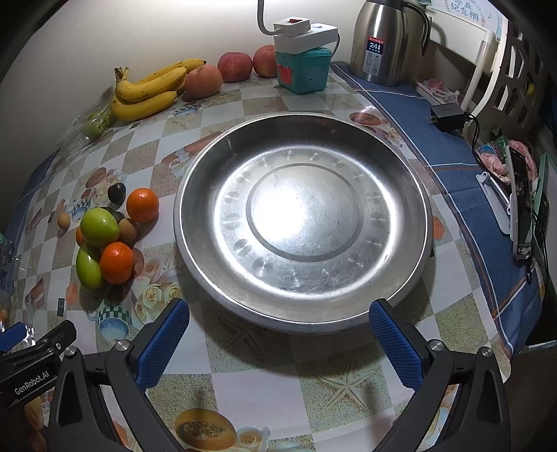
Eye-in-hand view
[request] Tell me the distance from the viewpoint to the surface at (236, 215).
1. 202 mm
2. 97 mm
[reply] 1
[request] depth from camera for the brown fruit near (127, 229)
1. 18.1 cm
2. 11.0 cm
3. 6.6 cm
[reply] 1
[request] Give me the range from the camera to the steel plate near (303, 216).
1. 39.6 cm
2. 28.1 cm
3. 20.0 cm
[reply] 3
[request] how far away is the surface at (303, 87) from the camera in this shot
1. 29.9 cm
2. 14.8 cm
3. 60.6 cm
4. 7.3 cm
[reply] 1
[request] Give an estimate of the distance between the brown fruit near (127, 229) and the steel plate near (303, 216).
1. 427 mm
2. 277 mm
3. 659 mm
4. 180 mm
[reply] 4
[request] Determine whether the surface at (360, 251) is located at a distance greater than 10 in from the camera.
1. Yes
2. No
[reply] 2
